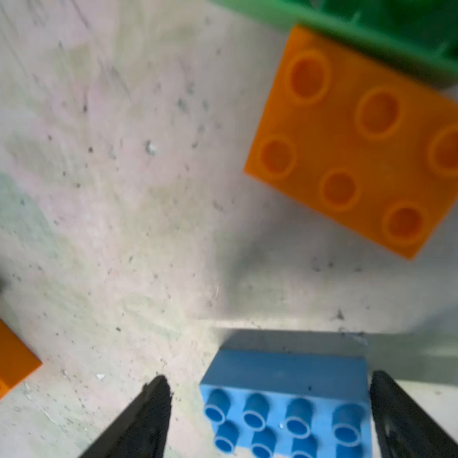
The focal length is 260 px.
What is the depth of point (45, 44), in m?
0.093
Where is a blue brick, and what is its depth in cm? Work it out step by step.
Pixel: (284, 404)
Endpoints: (204, 403), (369, 403)
Apparent size = 369 - 204 = 165 px
Physical size ≈ 6.0 cm
Distance from the camera = focal length * physical size / apparent size = 260 * 6.0 / 165 = 9.5 cm
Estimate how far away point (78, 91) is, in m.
0.095
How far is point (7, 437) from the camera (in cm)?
23.2
